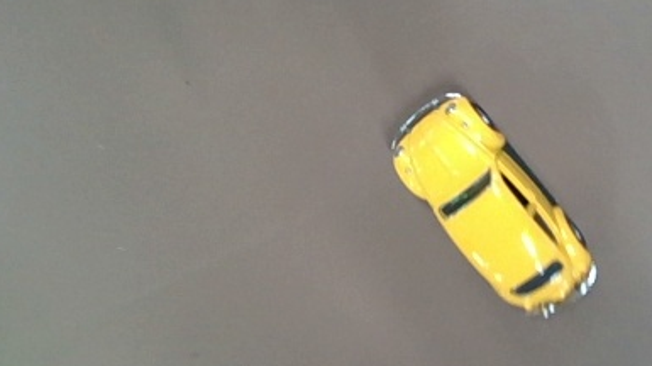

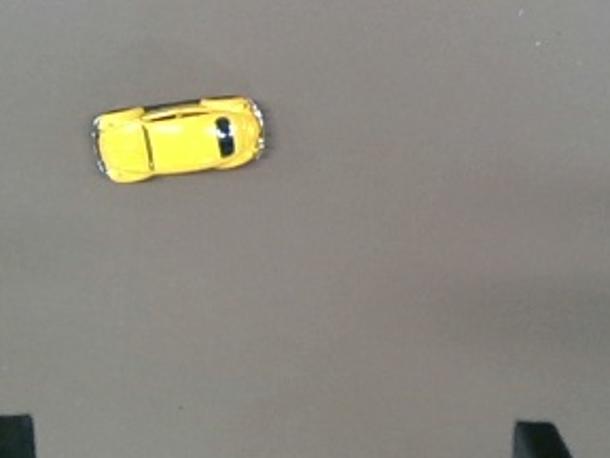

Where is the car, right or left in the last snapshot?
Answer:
left
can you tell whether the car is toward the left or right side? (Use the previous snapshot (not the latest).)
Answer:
right
